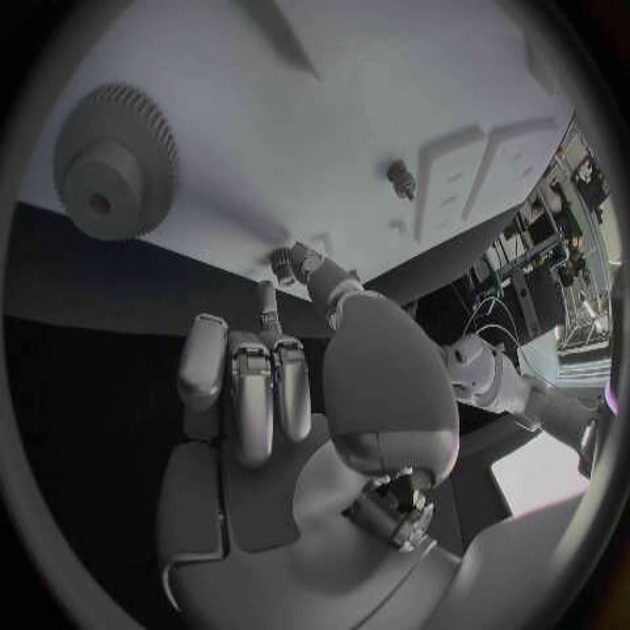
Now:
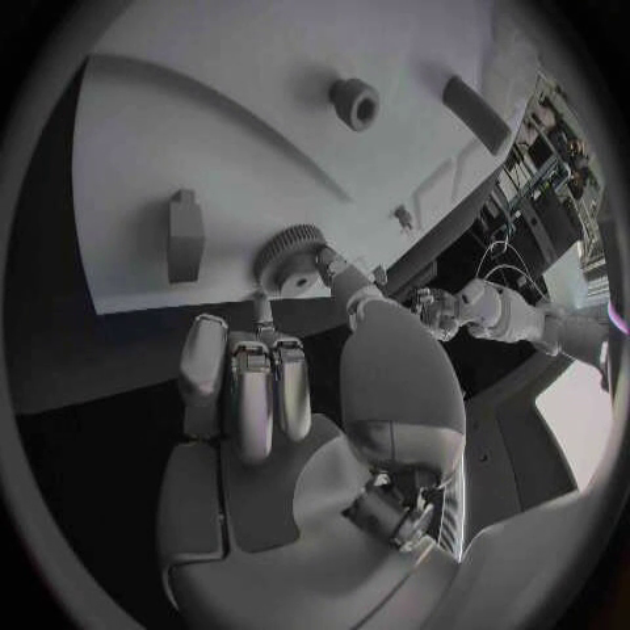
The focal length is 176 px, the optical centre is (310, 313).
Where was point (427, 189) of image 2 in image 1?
[444, 154]
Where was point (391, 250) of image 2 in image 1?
[374, 252]
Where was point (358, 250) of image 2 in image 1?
[322, 218]
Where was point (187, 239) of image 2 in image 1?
moved
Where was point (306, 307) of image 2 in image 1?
[241, 293]
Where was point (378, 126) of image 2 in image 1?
out of view
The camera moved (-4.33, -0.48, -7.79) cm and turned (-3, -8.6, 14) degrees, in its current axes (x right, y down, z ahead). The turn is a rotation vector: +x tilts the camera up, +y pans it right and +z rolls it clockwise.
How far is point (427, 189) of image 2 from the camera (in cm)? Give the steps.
In image 1: (444, 154)
Lens distortion: too large to triangulate
Depth ~ 13.5 cm
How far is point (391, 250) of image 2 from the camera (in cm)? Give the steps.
In image 1: (374, 252)
Lens distortion: too large to triangulate
Depth ~ 24.9 cm
